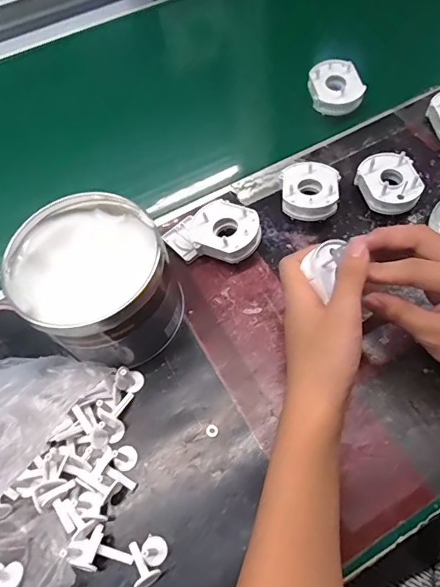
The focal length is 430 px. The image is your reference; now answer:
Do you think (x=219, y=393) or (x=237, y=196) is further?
(x=237, y=196)

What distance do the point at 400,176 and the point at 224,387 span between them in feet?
0.96

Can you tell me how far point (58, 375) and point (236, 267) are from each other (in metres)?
0.20

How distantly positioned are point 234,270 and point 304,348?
0.17 m

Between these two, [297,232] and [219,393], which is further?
[297,232]

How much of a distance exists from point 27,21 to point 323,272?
0.83 m

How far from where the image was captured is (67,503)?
352 mm

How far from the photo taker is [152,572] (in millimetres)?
321

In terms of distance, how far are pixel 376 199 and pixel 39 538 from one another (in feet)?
1.44

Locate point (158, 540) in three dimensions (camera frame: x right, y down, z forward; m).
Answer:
(-0.048, 0.197, 0.338)

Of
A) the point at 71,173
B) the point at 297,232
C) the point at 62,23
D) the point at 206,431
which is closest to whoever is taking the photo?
the point at 206,431

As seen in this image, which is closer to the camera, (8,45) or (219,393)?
(219,393)

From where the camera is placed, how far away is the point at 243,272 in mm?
448

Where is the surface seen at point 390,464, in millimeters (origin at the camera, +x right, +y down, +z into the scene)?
(143, 145, 347)

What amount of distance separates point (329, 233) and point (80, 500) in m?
0.35

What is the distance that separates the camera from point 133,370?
0.41 metres

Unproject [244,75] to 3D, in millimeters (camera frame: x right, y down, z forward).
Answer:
(55, -473, 955)

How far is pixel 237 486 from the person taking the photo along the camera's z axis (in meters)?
0.35

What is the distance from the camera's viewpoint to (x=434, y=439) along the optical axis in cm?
35.3

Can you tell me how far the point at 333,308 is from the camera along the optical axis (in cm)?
29.5

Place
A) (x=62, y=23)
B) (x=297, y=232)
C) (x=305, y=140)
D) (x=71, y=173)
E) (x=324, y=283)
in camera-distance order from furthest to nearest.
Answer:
1. (x=305, y=140)
2. (x=71, y=173)
3. (x=62, y=23)
4. (x=297, y=232)
5. (x=324, y=283)

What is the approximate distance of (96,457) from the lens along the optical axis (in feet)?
1.21

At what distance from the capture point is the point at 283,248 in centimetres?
46.0
